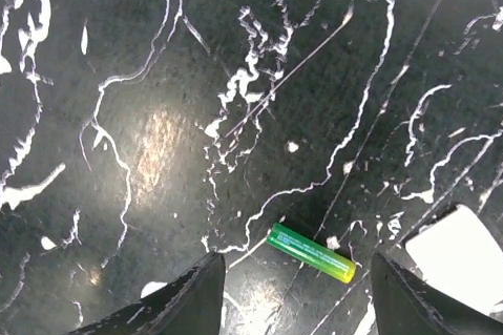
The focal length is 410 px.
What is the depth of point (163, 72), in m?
0.182
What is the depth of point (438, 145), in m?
0.188
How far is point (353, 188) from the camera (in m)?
0.191
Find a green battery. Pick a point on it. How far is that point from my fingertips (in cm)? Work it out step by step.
Where the fingertips would meet: pixel (299, 264), depth ≈ 14.9 cm
Green battery: pixel (283, 237), depth ≈ 18.6 cm
Ahead = object depth − fingertip depth = 18.6 − 14.9 = 3.7 cm
Right of the fingertips ≈ -0.8 cm
Down from the fingertips ≈ -0.7 cm
Distance = √(ahead² + right² + down²) = √(3.7² + (-0.8)² + (-0.7)²) = 3.8 cm
